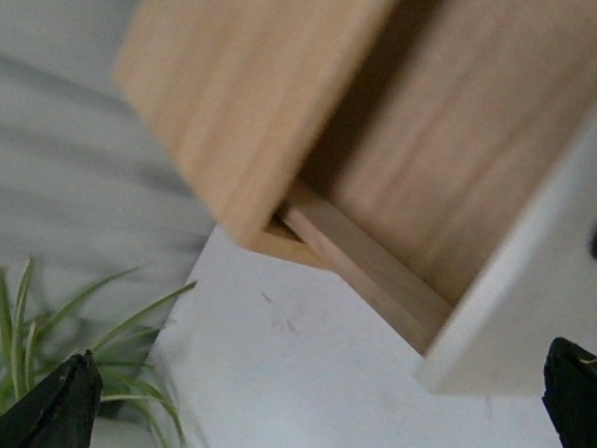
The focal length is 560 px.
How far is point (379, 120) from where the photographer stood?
31.3 centimetres

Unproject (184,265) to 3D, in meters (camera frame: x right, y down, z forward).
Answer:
(-0.138, 0.049, 0.660)

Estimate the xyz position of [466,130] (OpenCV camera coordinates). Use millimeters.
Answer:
(80, -45, 272)

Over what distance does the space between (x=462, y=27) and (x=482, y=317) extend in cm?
17.4

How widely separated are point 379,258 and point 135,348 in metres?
0.494

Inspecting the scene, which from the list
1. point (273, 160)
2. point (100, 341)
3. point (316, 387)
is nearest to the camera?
point (273, 160)

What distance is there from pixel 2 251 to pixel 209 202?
0.353 m

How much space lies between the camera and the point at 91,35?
1.493 feet

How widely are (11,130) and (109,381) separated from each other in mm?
319

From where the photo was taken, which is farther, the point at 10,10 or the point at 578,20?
the point at 10,10

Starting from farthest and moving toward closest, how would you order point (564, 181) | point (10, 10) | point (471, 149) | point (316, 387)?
point (316, 387) → point (10, 10) → point (471, 149) → point (564, 181)

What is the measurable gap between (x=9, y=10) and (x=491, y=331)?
0.419 metres

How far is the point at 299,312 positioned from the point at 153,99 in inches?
9.71

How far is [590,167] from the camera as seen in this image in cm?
16.1

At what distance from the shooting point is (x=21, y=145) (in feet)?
1.584

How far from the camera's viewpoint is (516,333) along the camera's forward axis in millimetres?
186

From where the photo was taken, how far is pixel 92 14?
17.70 inches

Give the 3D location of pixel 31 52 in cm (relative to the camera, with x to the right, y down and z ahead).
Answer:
(-22.1, -14.2, 44.2)

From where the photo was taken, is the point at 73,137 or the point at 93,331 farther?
the point at 93,331

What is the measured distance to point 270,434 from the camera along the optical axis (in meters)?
0.508

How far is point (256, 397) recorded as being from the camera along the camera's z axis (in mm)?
532

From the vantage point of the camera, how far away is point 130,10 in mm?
467

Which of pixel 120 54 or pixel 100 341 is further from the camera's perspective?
pixel 100 341
